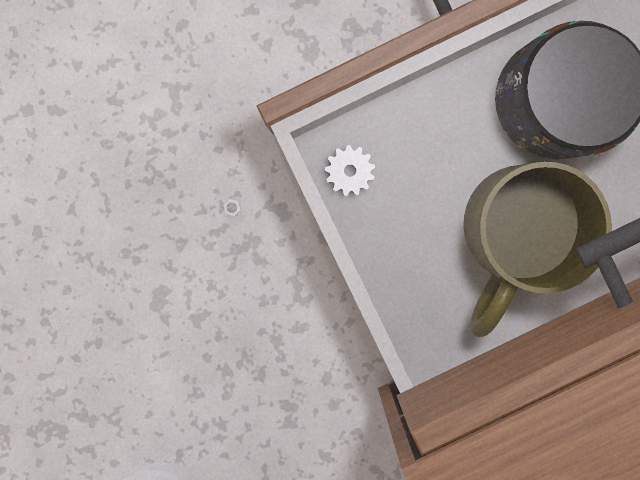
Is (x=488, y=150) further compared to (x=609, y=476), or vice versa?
(x=488, y=150)

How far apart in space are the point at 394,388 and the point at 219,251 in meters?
0.139

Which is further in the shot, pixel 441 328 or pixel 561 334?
pixel 441 328

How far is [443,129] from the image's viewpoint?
38.87 inches

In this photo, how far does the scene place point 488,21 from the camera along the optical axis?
0.880 m

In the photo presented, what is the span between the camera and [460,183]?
988mm

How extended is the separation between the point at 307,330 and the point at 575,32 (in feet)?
0.860

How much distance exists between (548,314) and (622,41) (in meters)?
0.200

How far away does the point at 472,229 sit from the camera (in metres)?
0.932

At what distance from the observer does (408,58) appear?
2.882 ft

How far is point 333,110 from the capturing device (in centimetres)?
88.2

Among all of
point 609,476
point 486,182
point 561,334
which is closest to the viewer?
point 609,476

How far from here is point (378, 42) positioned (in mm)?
996

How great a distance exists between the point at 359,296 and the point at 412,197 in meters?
0.124

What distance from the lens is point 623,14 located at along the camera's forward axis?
98.5cm

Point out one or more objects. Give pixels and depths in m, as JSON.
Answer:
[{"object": "gear", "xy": [350, 160], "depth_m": 0.973}]

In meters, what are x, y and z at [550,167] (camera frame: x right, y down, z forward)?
(0.128, -0.040, 0.886)

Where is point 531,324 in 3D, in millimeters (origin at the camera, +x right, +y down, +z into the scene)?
(131, 53, 991)
